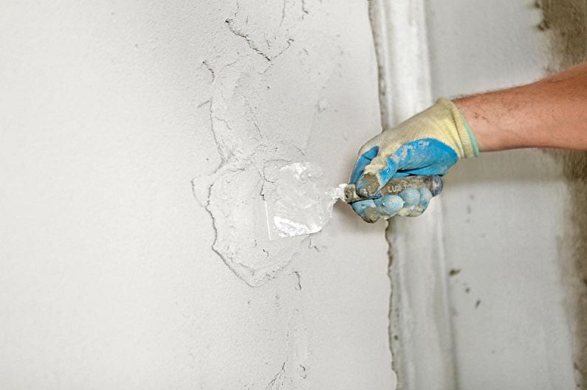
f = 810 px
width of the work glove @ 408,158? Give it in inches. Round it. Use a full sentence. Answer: A grasp on the work glove @ 408,158 requires a jaw opening of about 4 inches.
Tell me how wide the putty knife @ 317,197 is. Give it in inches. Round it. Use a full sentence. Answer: In reality, the putty knife @ 317,197 is 3 inches wide.
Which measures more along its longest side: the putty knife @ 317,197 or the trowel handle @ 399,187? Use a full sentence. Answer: Out of the putty knife @ 317,197 and the trowel handle @ 399,187, the one that is bigger in person is the putty knife.
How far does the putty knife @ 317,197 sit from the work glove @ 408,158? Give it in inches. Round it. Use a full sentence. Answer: The straight-line distance between the work glove @ 408,158 and the putty knife @ 317,197 is 5 inches.
